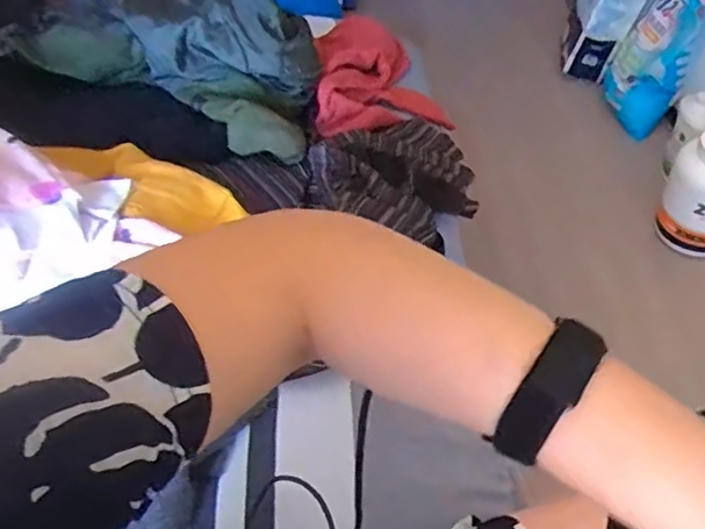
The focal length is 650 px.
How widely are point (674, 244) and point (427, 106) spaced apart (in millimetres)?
727

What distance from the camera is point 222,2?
893mm

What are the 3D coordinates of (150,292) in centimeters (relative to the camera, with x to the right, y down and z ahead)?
(-7.7, 1.1, 26.4)

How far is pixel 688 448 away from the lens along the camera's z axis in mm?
260

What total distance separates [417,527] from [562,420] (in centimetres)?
49.4

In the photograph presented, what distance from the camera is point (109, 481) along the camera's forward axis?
0.799 ft

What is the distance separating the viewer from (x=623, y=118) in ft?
5.69

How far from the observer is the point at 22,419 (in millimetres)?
219

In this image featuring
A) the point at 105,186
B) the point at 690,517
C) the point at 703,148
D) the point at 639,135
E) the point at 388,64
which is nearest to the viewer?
the point at 690,517

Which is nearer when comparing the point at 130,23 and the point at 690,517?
the point at 690,517

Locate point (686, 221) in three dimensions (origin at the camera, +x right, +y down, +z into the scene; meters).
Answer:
(0.743, -0.096, 1.373)

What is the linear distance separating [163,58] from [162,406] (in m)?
0.76

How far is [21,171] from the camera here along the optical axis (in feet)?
2.44

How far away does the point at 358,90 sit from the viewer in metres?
1.02

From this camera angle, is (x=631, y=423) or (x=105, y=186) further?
(x=105, y=186)

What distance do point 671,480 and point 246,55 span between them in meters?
0.78

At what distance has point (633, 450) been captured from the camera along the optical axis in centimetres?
26.1

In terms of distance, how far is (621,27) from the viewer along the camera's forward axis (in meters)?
1.78

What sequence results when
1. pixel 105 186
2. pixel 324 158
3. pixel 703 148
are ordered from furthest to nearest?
pixel 703 148 > pixel 324 158 > pixel 105 186

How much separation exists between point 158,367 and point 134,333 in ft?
0.05

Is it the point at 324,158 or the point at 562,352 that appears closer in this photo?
the point at 562,352

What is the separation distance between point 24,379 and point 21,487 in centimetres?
3.4

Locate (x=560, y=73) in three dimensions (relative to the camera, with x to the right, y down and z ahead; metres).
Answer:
(0.619, -0.563, 1.894)
